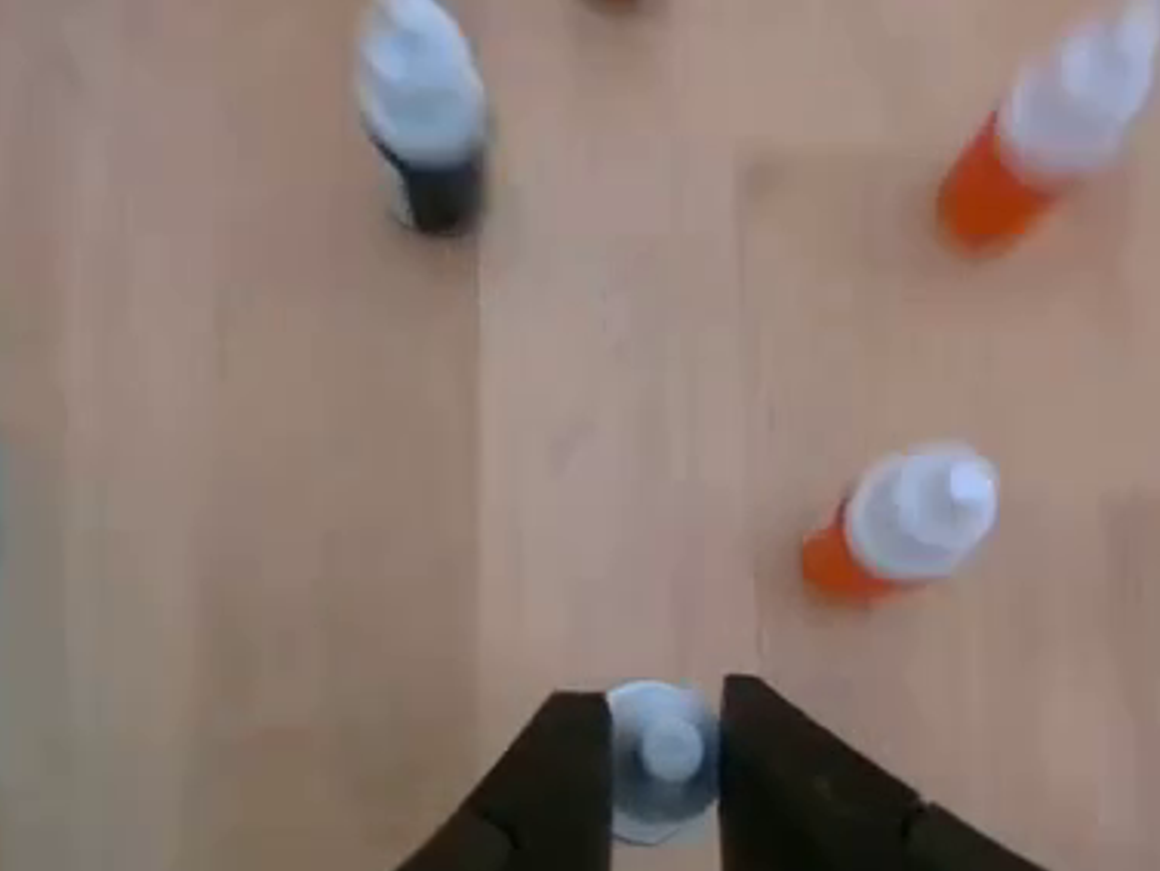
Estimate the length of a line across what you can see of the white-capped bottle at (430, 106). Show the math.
Real size ≈ 1.8 cm
Edges: (368, 122), (484, 93)
Apparent size = √((484 - 368)² + (122 - 93)²) = 120 px
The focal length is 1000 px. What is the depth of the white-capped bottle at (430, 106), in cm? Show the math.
Depth = focal length × real size / apparent size = 1000 × 1.8 / 120 = 15.0 cm
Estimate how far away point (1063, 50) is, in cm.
15.3
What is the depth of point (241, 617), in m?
0.167
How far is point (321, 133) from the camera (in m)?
0.186
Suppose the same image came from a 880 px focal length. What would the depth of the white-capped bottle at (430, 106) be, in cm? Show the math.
Depth = focal length × real size / apparent size = 880 × 1.8 / 120 = 13.2 cm
